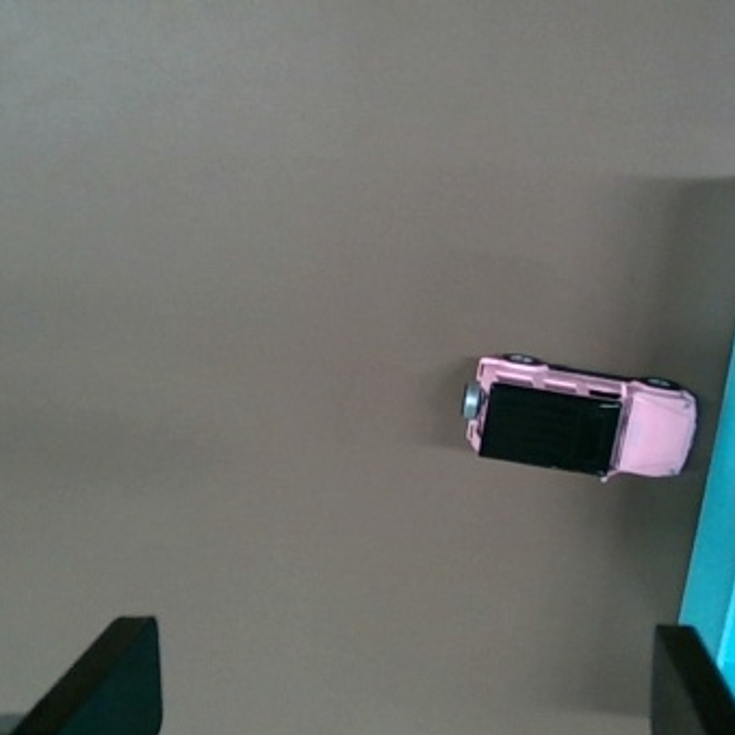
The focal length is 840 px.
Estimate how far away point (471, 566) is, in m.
0.512
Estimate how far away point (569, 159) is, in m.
0.463
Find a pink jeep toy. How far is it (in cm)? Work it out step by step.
Pixel: (538, 415)
Edge pixels: (464, 399), (692, 439)
Apparent size = sqrt((692 - 464)**2 + (439 - 399)**2) = 231 px
Physical size ~ 12.8 cm
Distance from the camera = focal length * physical size / apparent size = 840 * 12.8 / 231 = 46.5 cm
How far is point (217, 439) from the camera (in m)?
0.498
